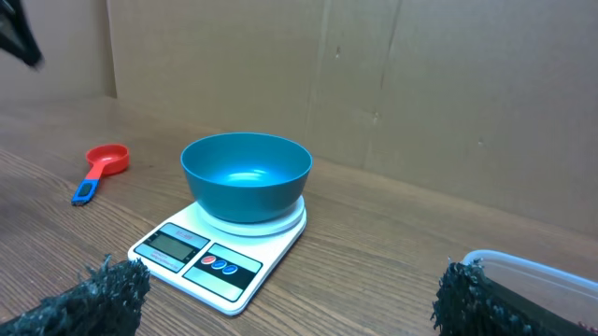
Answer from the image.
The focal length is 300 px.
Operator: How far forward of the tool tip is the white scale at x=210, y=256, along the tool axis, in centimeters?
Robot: 19.3 cm.
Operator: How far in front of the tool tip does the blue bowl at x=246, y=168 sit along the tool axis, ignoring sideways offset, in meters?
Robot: 0.356 m.
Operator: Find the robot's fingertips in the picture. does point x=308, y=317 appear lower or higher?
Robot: Lower.
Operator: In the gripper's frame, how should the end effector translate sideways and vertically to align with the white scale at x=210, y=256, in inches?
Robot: 3.8 in left / 6.3 in down.
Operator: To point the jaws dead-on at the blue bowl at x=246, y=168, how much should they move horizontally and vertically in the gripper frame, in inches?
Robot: 3.2 in left / 5.0 in down.
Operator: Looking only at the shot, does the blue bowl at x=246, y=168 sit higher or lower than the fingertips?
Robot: Higher.
